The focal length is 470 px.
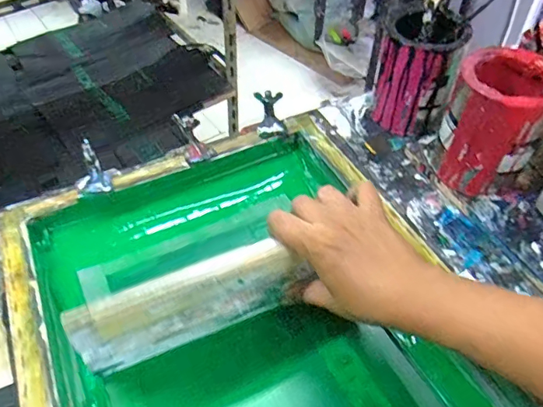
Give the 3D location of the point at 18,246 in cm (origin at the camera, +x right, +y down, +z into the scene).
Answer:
(-26.9, 4.6, 50.4)

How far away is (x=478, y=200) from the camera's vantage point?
58.5 cm

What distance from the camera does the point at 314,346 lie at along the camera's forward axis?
0.462 metres

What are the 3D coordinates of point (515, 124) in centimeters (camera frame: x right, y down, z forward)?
(25.9, -8.4, 50.4)

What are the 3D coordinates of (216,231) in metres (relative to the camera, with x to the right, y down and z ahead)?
(-0.064, 0.033, 0.558)

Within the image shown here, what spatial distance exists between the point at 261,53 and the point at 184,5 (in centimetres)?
76.2

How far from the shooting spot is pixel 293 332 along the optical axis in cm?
47.2

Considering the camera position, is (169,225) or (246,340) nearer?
(246,340)

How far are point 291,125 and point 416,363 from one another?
0.335 meters

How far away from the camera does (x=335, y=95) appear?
82.47 inches

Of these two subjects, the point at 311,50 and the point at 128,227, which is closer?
the point at 128,227

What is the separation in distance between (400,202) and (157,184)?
30.5cm

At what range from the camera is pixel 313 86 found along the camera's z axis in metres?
2.141

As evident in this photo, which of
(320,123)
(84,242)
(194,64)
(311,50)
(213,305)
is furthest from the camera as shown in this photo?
(311,50)

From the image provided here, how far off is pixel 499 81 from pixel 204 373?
47.0cm

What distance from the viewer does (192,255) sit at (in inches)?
20.80

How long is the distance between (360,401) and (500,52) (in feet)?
1.402

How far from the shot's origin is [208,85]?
4.708 feet

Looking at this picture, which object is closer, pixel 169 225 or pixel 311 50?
pixel 169 225

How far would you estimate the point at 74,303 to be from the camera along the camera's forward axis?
50.2cm

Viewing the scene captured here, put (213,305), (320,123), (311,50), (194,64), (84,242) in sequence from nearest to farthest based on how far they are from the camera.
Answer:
1. (213,305)
2. (84,242)
3. (320,123)
4. (194,64)
5. (311,50)

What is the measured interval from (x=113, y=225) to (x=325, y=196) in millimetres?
264

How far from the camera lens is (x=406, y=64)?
23.95 inches
